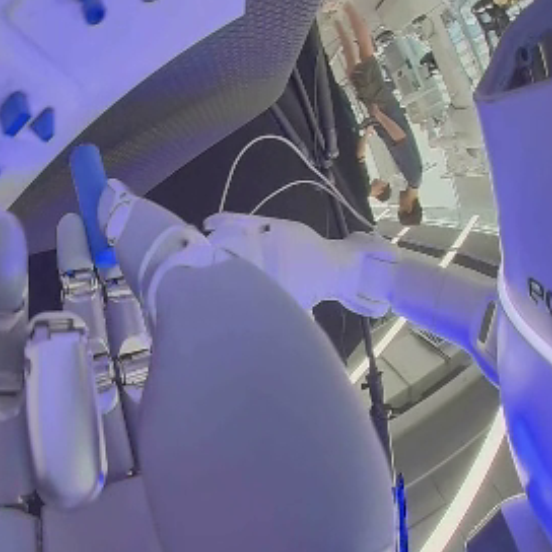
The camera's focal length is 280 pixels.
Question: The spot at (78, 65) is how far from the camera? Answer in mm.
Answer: around 146 mm

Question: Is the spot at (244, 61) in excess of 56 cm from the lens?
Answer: no

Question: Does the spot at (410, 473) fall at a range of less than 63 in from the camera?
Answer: no

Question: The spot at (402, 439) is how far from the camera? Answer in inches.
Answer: around 123.7 in

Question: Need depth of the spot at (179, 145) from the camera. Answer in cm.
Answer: around 49.7 cm

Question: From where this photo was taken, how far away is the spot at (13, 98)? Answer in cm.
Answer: around 11.1 cm

